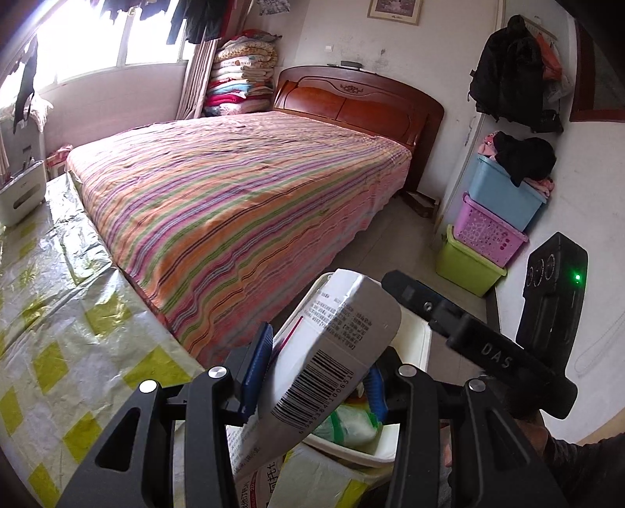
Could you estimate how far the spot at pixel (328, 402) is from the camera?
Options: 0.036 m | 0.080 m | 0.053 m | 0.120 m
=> 0.080 m
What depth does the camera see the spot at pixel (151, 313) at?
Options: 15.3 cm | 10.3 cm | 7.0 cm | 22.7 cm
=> 22.7 cm
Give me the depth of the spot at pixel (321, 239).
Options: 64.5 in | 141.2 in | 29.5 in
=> 29.5 in
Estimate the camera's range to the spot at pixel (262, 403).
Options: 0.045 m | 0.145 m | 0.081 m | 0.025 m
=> 0.081 m
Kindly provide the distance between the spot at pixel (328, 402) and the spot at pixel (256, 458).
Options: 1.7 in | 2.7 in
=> 1.7 in
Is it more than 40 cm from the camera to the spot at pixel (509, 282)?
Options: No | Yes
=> Yes
